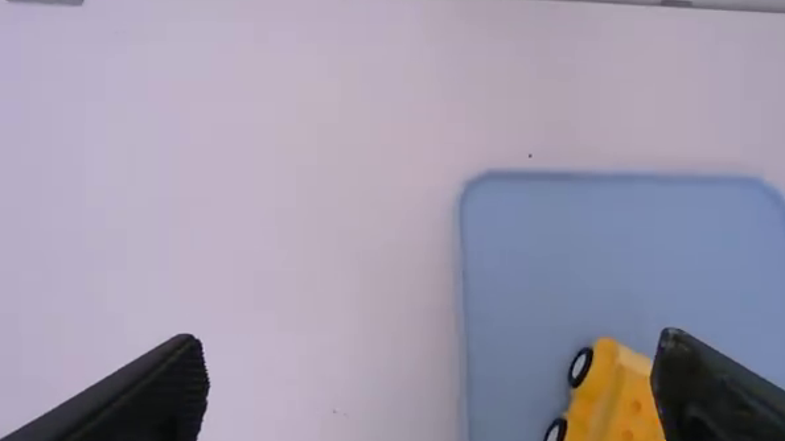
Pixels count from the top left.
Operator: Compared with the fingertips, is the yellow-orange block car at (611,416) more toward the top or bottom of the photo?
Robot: Bottom
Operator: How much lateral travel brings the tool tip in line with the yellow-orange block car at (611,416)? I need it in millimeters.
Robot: Right: 106 mm
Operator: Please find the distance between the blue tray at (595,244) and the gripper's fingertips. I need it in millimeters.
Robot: Roughly 326 mm
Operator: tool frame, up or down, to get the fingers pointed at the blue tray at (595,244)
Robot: Down
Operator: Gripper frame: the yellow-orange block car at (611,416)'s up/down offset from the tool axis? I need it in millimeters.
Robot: Down: 183 mm
